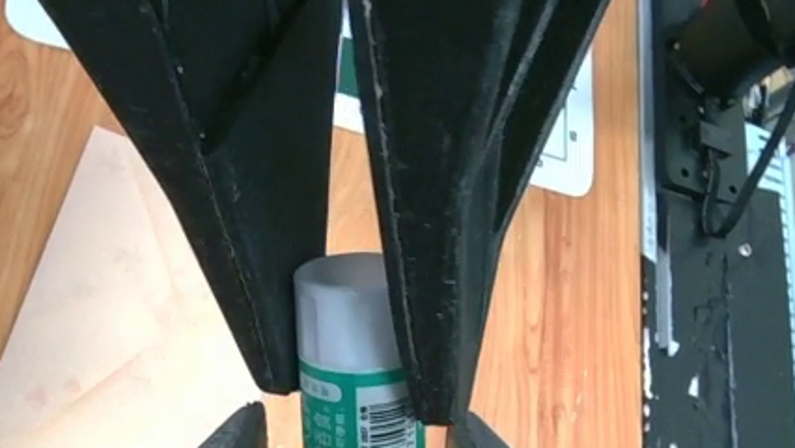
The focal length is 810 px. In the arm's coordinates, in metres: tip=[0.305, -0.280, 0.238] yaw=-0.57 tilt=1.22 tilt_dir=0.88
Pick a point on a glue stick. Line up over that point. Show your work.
Glue stick: pixel (357, 417)
Going straight down, the gripper lands at: (355, 425)
Offset right in the image ≈ -0.011 m
Offset up in the image ≈ -0.006 m
Image right, in the arm's axes = (cos(yaw), sin(yaw)) = (cos(-0.57), sin(-0.57)) = (0.842, -0.540)
Image up, in the arm's axes = (-sin(yaw), cos(yaw)) = (0.540, 0.842)
Move = offset right * image right + offset up * image up = -0.011 * (0.842, -0.540) + (-0.006) * (0.540, 0.842) = (-0.013, 0.001) m
Goal = tip + move = (0.305, -0.280) + (-0.013, 0.001) = (0.292, -0.279) m
Length of the move = sqrt((-0.013)^2 + 0.001^2) = 0.013 m
Lined up before moving (within 0.02 m)? 0.013 < 0.02, so yes
